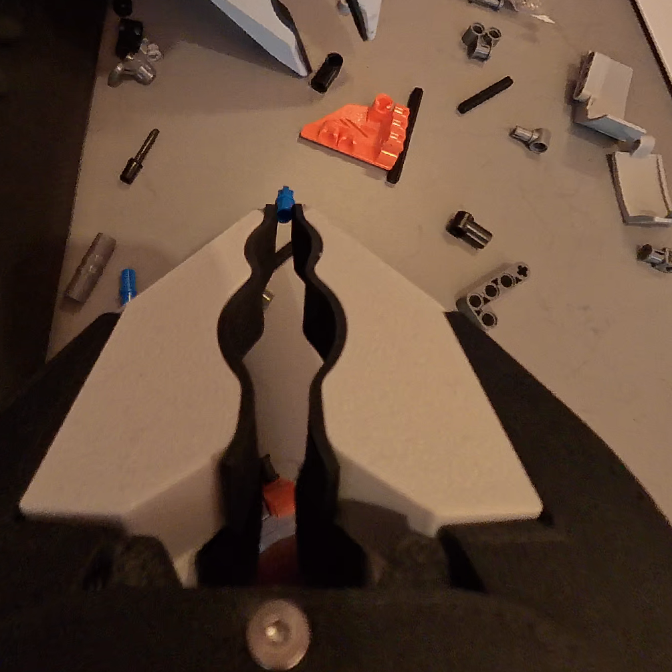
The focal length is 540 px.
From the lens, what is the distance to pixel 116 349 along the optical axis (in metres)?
0.084

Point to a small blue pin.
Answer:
(283, 202)

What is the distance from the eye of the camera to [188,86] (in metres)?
0.195

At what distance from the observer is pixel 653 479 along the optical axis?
0.216m

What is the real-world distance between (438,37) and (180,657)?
0.252 meters

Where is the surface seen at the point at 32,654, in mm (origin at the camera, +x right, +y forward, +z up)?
(-27, 50, -28)

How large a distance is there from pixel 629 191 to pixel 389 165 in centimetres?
11.0

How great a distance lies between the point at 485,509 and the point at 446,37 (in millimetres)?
230

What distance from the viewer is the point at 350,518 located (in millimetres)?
77

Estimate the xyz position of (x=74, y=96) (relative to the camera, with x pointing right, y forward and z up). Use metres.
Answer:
(-0.091, 0.169, 0.084)

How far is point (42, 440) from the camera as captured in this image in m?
0.070

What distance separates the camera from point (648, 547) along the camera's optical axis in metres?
0.068

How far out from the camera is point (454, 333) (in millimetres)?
93

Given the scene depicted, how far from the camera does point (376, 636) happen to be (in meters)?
0.054
